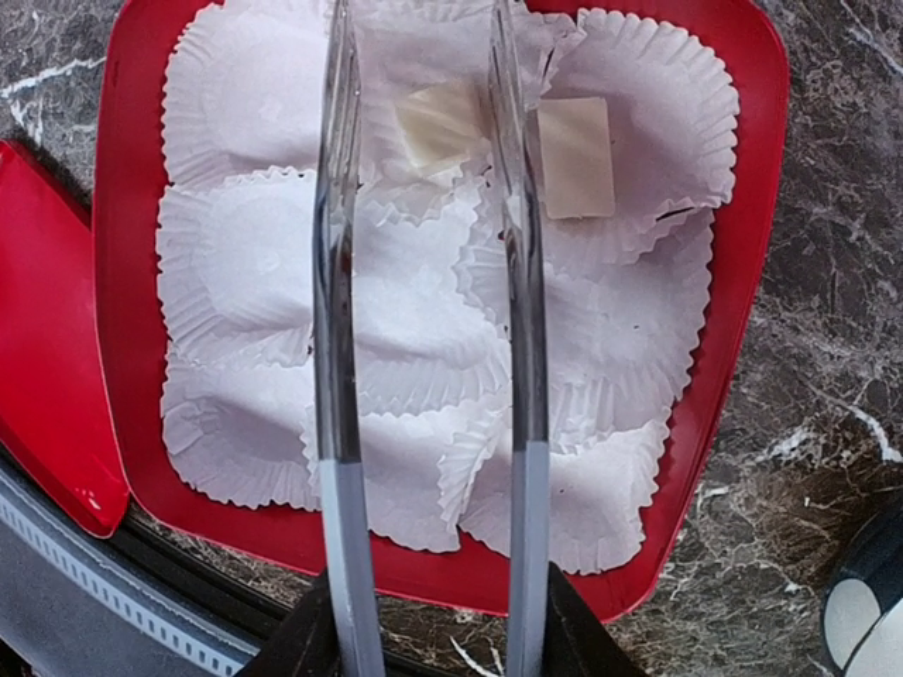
From the tips of the fingers, how far forward along the approach axis is the red lid at (x=54, y=412)? (in mm)
118 millimeters

For this image, determine the depth of the red box at (x=469, y=578). (in mm)
146 millimeters

Left or right of the gripper: the red lid at (x=54, y=412)?
Left

